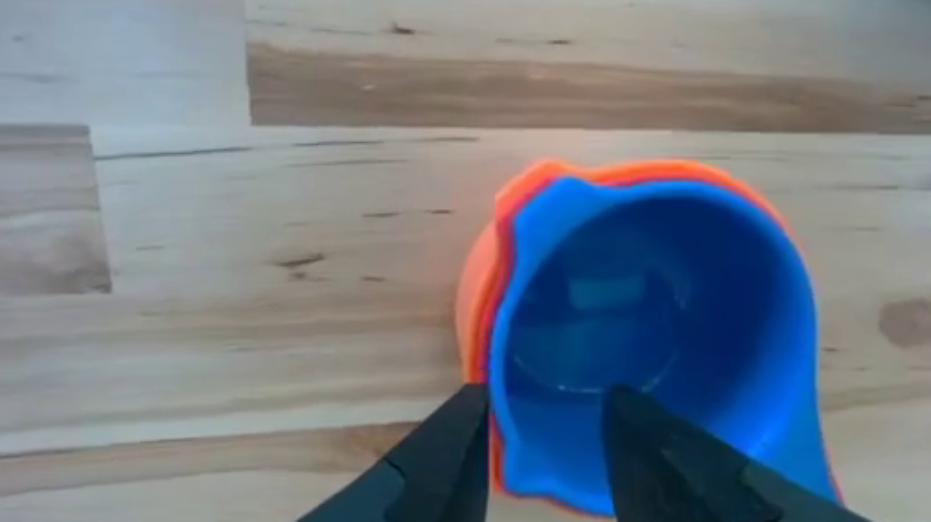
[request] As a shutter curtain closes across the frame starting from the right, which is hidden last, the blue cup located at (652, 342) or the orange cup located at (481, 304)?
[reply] the orange cup
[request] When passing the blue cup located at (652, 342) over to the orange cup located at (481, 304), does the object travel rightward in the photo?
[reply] no
